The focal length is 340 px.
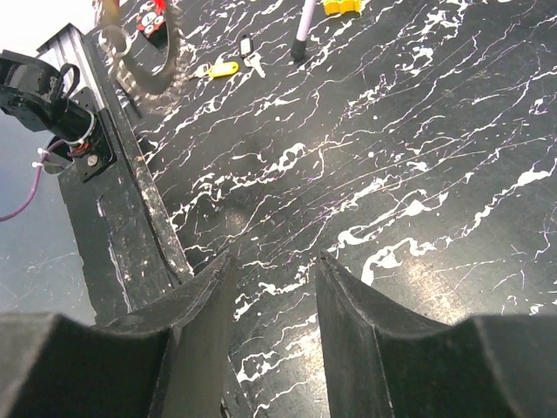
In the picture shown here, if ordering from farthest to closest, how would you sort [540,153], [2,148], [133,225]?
[2,148] → [133,225] → [540,153]

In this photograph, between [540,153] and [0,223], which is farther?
[0,223]

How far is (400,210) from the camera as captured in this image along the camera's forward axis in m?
0.358

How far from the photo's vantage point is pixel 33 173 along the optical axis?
1.970 feet

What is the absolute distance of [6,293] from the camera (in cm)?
52.5

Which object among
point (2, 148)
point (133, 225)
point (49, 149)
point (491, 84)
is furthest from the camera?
point (2, 148)

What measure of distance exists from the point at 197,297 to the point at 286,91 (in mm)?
417

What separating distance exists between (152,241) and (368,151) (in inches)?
11.95

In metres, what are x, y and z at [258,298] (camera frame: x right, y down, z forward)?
(-0.022, 0.095, 0.380)

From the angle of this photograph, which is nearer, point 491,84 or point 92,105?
point 491,84

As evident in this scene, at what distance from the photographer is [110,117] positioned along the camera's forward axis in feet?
1.889

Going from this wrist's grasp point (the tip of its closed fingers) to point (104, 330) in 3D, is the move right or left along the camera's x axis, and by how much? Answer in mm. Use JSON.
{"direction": "left", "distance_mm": 20}

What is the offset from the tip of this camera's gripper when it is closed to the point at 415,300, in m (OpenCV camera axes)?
(0.132, 0.065, 0.176)

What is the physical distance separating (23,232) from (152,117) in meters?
0.290

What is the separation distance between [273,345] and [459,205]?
0.782 ft

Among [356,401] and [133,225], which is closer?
[356,401]

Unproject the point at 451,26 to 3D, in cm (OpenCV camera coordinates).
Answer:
(20.9, -22.5, 40.9)

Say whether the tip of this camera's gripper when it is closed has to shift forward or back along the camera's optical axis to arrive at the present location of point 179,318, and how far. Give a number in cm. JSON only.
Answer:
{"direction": "back", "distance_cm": 7.4}

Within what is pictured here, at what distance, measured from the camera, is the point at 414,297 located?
0.327 meters

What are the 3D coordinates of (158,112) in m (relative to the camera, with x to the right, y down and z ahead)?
(-0.190, -0.158, 0.538)

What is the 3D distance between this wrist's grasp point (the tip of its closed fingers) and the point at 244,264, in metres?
0.257

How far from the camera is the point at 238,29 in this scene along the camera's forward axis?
21.19 inches

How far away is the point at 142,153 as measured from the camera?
52.1cm

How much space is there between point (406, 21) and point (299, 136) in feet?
0.665

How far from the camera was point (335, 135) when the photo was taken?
0.415 meters

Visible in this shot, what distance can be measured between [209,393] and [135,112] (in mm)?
557

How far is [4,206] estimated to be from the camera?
0.599 meters
